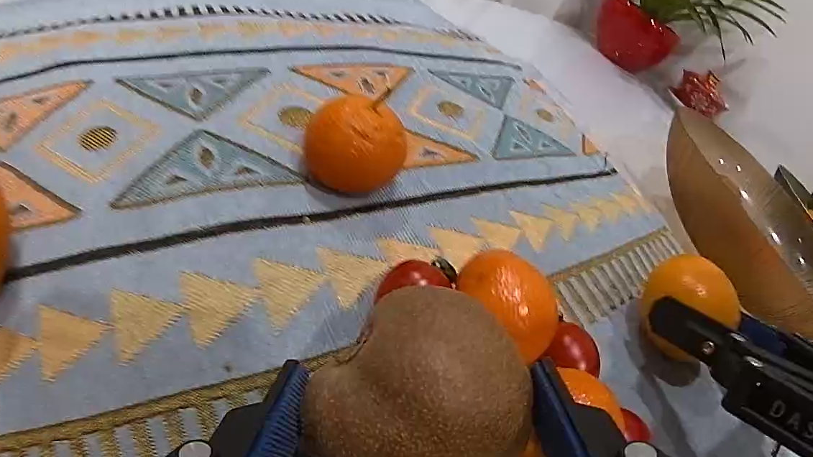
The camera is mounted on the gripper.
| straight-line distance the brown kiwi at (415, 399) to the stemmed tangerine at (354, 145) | 11.3 cm |
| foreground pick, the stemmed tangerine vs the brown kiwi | The brown kiwi |
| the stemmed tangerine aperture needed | 4.6 cm |
